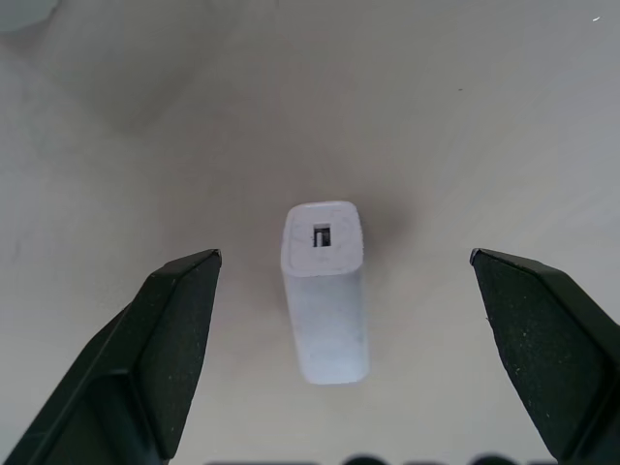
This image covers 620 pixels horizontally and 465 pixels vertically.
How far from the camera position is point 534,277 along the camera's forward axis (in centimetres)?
7.6

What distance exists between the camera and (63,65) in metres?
0.10

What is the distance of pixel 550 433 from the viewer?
0.237ft

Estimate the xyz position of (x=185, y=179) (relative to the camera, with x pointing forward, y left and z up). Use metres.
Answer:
(0.114, 0.037, 0.016)

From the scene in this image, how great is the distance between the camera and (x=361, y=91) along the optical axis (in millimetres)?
100

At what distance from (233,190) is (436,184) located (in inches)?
2.39

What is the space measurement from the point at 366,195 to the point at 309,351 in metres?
0.05

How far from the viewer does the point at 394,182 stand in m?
0.11

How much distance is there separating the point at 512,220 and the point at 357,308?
0.195ft

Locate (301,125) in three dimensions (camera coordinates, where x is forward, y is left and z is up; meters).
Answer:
(0.106, 0.002, 0.030)

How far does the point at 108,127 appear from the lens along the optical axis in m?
0.10

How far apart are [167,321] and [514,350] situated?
73mm

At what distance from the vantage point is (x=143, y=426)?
0.06 metres

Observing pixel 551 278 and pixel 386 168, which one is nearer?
pixel 551 278

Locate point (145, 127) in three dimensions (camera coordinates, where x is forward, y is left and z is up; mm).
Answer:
(105, 45, 29)

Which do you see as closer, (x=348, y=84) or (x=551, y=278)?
(x=551, y=278)

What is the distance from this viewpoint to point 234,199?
11.8cm

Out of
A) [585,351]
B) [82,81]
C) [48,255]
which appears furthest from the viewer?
[48,255]

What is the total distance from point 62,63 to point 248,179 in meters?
0.06

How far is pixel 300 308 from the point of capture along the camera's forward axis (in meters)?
0.10

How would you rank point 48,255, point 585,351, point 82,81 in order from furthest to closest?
point 48,255 → point 82,81 → point 585,351

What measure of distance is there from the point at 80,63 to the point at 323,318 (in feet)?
0.30
